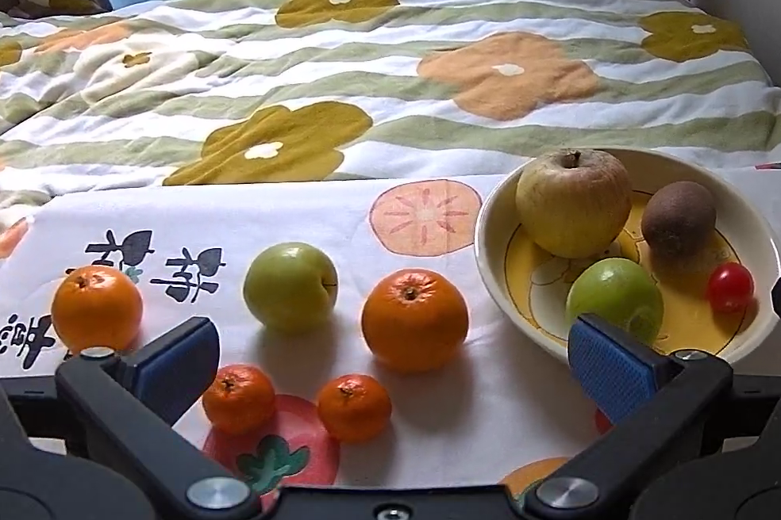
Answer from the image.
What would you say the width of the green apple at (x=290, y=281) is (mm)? approx. 52 millimetres
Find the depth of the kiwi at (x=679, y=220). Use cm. approx. 33.7 centimetres
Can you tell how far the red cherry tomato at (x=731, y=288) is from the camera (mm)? approx. 304 millimetres
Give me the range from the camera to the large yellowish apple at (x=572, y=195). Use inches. approx. 12.9 inches
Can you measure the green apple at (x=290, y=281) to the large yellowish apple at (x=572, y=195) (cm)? approx. 16.6 centimetres
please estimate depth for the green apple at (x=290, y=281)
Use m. approx. 0.322 metres
